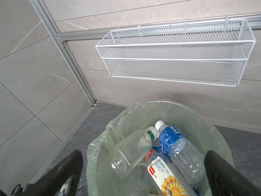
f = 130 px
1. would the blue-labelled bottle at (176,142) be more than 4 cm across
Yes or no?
Yes
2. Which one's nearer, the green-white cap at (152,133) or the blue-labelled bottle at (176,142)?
The blue-labelled bottle
